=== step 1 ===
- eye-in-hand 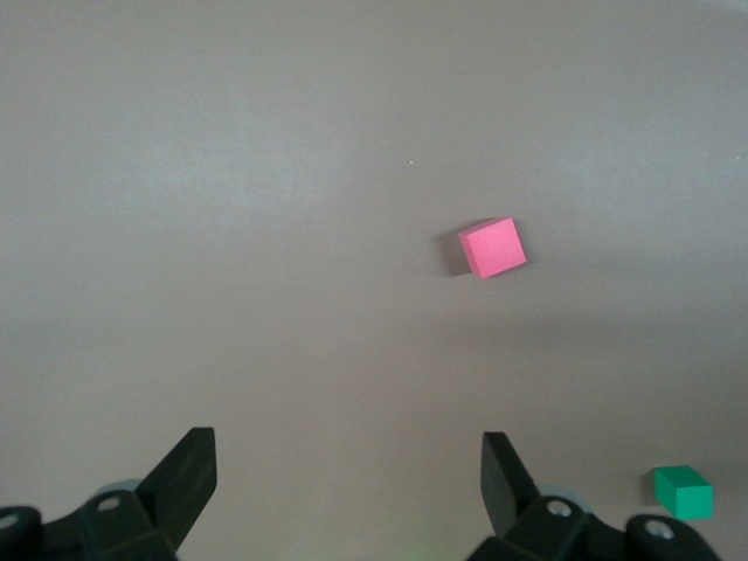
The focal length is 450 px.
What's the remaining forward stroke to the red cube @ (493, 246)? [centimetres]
~40.3 cm
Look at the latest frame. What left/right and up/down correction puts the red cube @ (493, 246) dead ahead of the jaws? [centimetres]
right 15.3 cm; up 7.5 cm
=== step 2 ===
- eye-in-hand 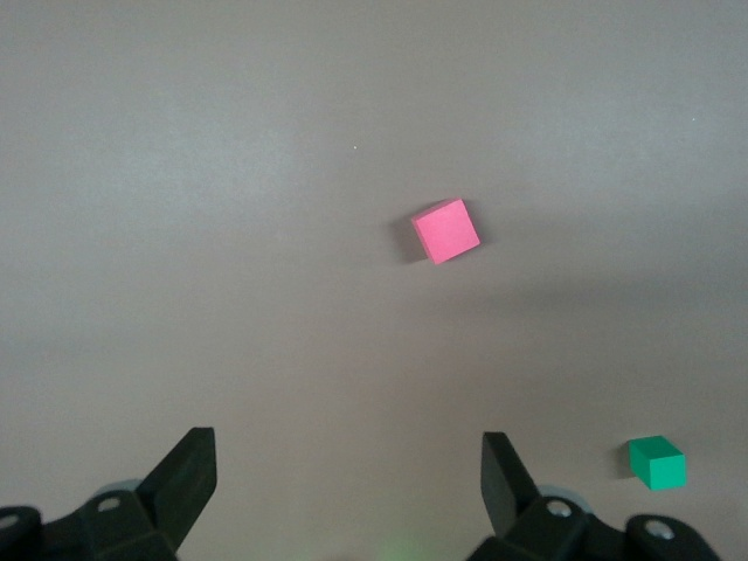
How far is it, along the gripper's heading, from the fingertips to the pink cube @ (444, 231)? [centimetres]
~38.1 cm
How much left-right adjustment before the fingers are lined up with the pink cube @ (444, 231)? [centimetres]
right 8.9 cm
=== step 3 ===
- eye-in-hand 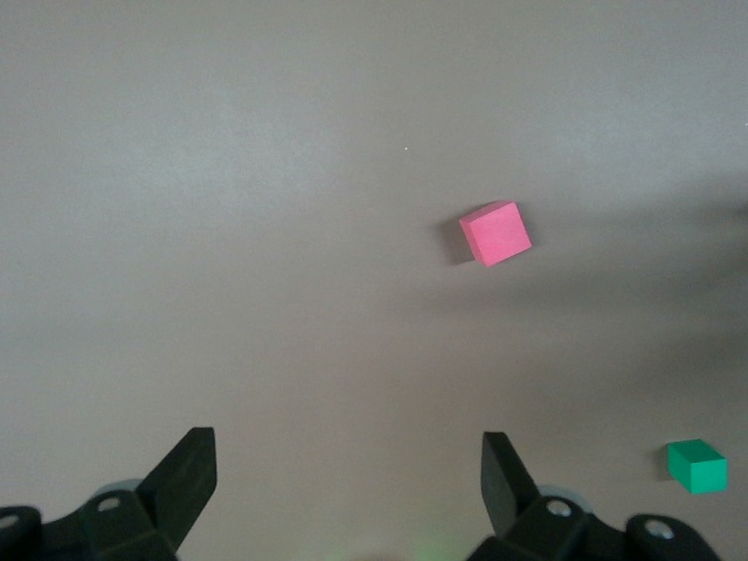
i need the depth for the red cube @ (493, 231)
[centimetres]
~53.7 cm
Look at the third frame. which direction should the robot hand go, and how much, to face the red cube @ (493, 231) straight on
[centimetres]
right 14.7 cm; up 9.3 cm
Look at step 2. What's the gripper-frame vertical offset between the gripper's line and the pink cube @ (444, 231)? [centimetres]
up 9.2 cm
